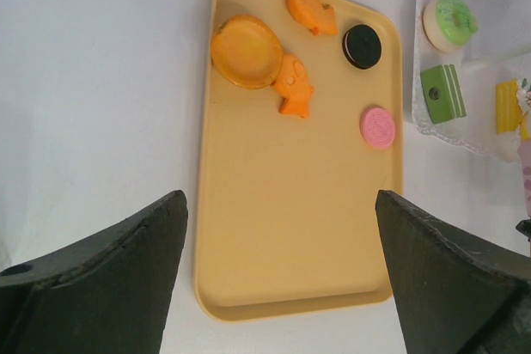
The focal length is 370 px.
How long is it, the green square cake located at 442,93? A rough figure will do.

About 7 centimetres

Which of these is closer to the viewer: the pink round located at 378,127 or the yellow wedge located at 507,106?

The pink round

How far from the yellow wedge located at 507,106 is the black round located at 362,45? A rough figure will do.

About 26 centimetres

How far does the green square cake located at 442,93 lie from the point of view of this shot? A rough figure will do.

About 43 centimetres

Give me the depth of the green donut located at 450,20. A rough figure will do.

About 44 centimetres

